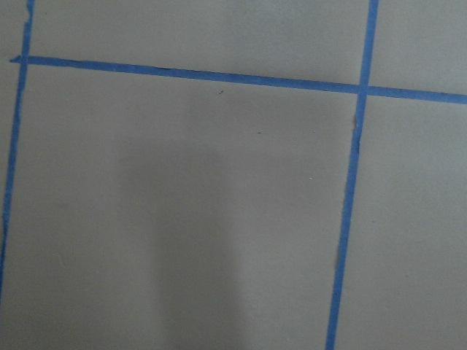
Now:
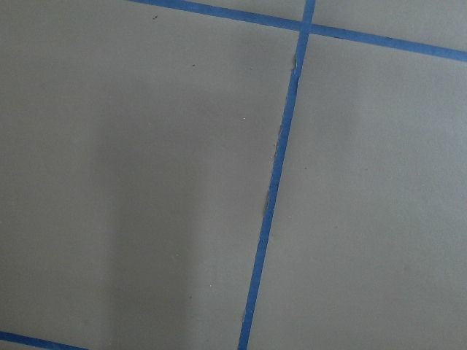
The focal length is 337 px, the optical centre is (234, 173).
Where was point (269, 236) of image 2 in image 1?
[343, 288]
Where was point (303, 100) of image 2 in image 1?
[365, 158]
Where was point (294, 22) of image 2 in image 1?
[352, 86]
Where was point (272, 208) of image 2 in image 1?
[343, 261]
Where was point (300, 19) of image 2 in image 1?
[358, 83]
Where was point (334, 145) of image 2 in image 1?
[399, 198]
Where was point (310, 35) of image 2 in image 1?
[368, 96]
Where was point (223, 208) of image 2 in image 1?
[296, 264]
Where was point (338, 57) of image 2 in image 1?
[396, 115]
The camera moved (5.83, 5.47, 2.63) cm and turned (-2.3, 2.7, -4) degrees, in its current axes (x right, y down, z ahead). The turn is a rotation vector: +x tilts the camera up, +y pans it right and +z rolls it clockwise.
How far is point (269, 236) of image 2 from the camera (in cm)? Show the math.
In image 1: (343, 288)
Lens distortion: small
With the camera's turn undone = (343, 288) rotated by (2.3, -2.7, 4) degrees = (317, 278)
Disparity in x = 317 - 269 = 48 px
Pixels from centre = 317 - 234 = 83 px
Depth = (focal length * move right - pixels from centre * move ahead) / disparity = (337 * 5.83 - 83 * 2.63) / 48 = (1964.71 - 218.29) / 48 = 1746.42 / 48 = 36.4 cm
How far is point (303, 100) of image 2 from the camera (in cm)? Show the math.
In image 1: (365, 158)
Lens distortion: small
With the camera's turn undone = (365, 158) rotated by (2.3, -2.7, 4) degrees = (348, 153)
Disparity in y = 153 - 100 = 53 px
Pixels from centre = 153 - 173 = -20 px
Depth = (focal length * move down - pixels from centre * move ahead) / disparity = (337 * 5.47 - (-20) * 2.63) / 53 = (1843.39 - (-52.6)) / 53 = 1895.99 / 53 = 35.8 cm
